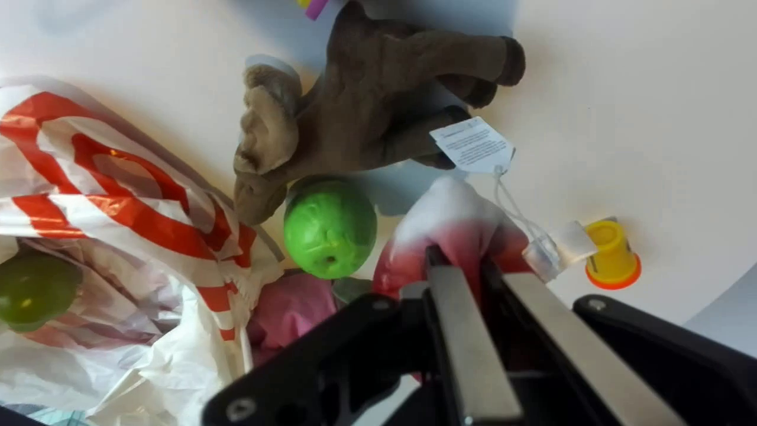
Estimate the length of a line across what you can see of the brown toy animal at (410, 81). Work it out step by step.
True size ≈ 18.6 cm
Edge pixels: (243, 130), (522, 50)
Apparent size = √((522 − 243)² + (130 − 50)²) = 290 px
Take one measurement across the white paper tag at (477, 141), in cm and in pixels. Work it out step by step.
True size ≈ 3.7 cm
Edge pixels: (455, 164), (491, 128)
Apparent size = √((491 − 455)² + (164 − 128)²) = 51 px
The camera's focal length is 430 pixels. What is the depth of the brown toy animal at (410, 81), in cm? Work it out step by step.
Distance = focal length × true size ÷ apparent size = 430 × 18.6 ÷ 290 = 27.6 cm
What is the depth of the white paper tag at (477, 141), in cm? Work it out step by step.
Distance = focal length × true size ÷ apparent size = 430 × 3.7 ÷ 51 = 31.2 cm
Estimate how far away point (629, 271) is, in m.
0.430
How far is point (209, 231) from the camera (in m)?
0.359
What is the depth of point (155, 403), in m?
0.418
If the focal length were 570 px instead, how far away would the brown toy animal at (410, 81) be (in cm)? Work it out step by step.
Distance = focal length × true size ÷ apparent size = 570 × 18.6 ÷ 290 = 36.6 cm
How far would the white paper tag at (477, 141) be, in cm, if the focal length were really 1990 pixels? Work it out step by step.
Distance = focal length × true size ÷ apparent size = 1990 × 3.7 ÷ 51 = 144.4 cm
